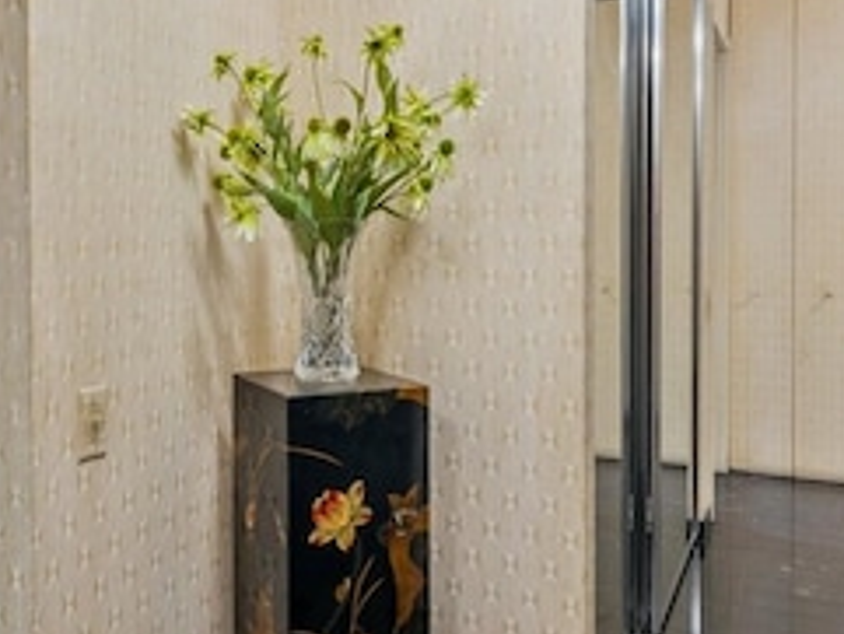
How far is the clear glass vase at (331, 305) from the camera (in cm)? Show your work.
Edge pixels: (327, 243), (326, 386)
True size ≈ 28.7 cm
Size in pixels = sqrt((327 - 326)^2 + (386 - 243)^2) = 143 px
Focal length ≈ 1100 px
Distance = focal length * true size / size in pixels = 1100 * 28.7 / 143 = 220.8 cm
